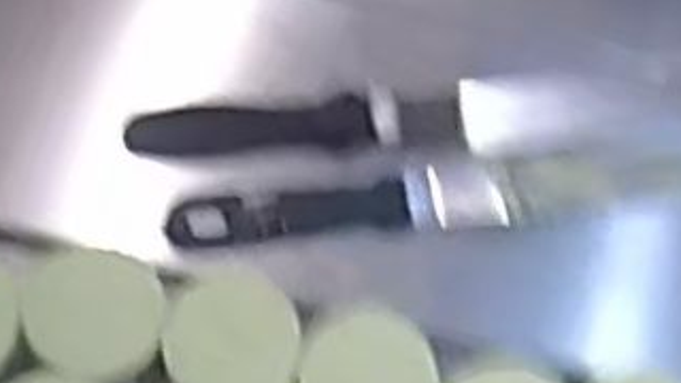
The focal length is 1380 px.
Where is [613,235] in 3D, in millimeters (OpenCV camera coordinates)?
(129, 21, 659)

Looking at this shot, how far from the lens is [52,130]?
65.3cm

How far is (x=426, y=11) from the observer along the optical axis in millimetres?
691

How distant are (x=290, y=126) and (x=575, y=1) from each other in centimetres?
16.6

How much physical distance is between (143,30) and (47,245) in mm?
123

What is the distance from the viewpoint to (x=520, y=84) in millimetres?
679

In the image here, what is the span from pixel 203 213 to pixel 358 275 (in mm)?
78

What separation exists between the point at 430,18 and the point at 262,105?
9.8cm

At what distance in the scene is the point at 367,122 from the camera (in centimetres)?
65.6

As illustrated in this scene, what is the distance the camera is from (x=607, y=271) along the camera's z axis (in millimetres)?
656

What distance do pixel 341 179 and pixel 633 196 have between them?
13.8 centimetres

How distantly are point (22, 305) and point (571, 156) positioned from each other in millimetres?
270

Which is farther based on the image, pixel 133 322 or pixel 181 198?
pixel 181 198

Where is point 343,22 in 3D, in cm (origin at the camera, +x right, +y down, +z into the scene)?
(0.2, -8.4, 68.2)

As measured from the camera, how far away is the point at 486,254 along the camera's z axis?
65.2 cm

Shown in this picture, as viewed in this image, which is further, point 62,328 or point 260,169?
point 260,169

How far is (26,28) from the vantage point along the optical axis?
668mm

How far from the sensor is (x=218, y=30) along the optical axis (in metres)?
0.675

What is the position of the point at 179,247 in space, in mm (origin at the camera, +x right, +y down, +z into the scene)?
(-75, 26, 638)

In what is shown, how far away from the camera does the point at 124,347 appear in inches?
21.92

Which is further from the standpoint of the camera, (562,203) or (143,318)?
(562,203)
